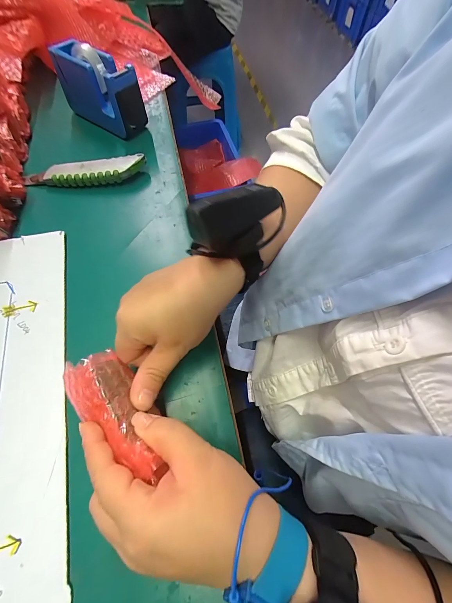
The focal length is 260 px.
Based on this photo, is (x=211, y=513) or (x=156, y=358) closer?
(x=211, y=513)

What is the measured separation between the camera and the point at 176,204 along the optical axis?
33.9cm

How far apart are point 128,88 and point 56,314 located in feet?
1.03

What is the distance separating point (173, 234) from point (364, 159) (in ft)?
0.73

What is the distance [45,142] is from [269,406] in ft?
1.67

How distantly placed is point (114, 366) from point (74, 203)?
9.73 inches

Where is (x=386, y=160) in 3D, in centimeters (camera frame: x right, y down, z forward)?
(9.2, -8.1, 15.0)

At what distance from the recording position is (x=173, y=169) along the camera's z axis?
0.37 metres

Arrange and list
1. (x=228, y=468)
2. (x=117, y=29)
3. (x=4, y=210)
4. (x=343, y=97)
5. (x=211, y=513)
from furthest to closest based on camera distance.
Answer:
(x=117, y=29) → (x=4, y=210) → (x=343, y=97) → (x=228, y=468) → (x=211, y=513)

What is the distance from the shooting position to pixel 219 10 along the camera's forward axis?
1.01m

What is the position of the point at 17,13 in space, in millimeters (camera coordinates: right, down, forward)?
(-349, -482, 439)

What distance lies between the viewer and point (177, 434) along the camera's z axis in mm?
169

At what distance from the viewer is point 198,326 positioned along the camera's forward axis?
0.665 ft

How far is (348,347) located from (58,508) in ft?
0.79

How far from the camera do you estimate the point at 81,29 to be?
0.42 m

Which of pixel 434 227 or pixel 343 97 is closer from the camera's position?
pixel 434 227

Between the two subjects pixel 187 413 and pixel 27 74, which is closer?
pixel 187 413

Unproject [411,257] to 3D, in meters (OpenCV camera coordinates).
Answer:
(0.104, -0.024, 0.146)

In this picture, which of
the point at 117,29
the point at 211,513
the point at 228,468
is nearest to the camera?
the point at 211,513

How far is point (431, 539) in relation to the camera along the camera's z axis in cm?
17.1

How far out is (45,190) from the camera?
34.6cm

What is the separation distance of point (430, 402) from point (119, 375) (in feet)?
0.66

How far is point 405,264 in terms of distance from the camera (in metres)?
0.15
